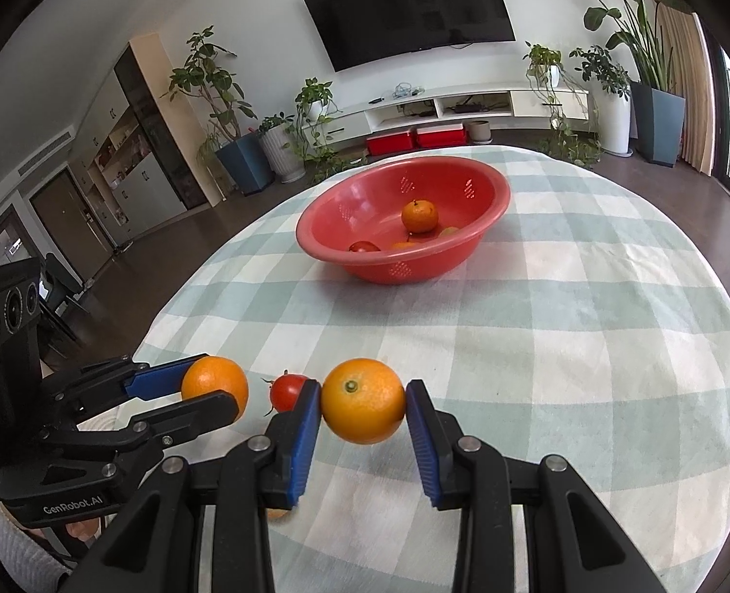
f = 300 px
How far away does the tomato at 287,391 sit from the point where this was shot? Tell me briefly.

Somewhere near 0.172 meters.

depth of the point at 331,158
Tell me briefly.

Somewhere near 2.026 meters.

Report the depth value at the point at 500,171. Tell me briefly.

Estimated at 0.362 meters.

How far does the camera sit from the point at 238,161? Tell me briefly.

The depth is 2.218 meters.

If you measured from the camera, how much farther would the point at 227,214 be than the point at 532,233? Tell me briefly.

Around 2.144 meters, I think.

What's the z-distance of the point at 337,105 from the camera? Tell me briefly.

Around 2.002 meters.

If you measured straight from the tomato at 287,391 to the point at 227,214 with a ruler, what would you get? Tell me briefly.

That's roughly 2.639 meters.

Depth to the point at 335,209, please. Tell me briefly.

Approximately 0.311 meters.

